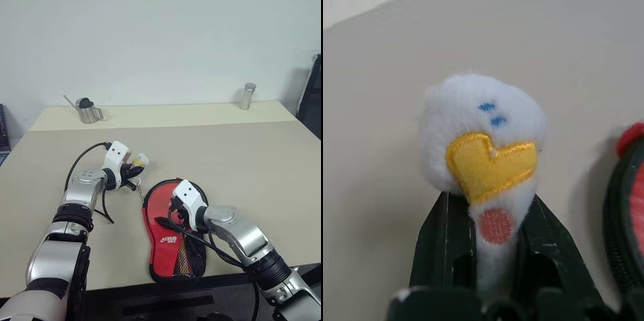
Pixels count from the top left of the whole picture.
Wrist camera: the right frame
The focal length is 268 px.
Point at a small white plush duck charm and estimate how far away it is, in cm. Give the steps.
Location: (477, 134)
Endpoints: (426, 177), (534, 195)
Apparent span = √((534 - 426)² + (195 - 177)²) = 109 px
Physical span ≈ 3.0 cm
Distance from the camera = focal length · physical span / apparent span = 268 · 3.0 / 109 = 7.4 cm
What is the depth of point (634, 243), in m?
0.13
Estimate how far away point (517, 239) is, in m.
0.07
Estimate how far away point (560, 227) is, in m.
0.07
